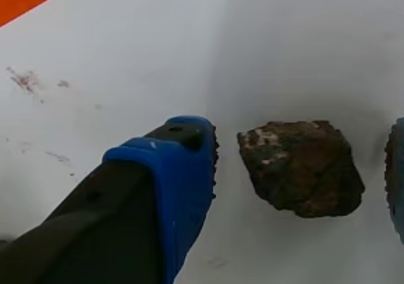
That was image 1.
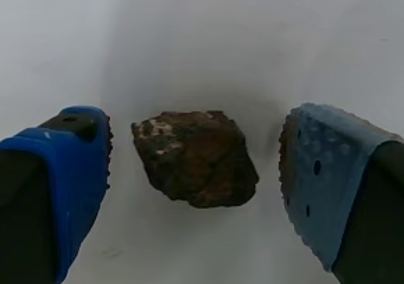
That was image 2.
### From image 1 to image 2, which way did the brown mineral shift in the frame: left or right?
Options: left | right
left

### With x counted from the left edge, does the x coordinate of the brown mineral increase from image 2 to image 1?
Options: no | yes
yes

